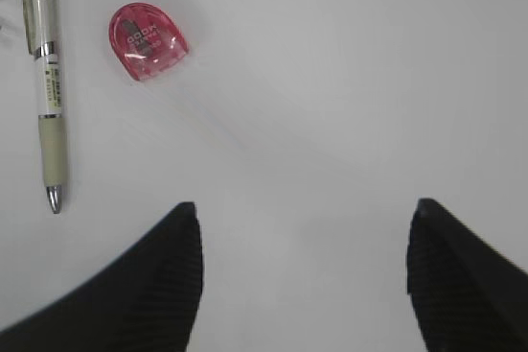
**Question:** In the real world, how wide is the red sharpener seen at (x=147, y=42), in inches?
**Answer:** roughly 1.4 in

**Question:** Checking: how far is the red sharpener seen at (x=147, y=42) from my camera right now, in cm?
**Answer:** roughly 27.1 cm

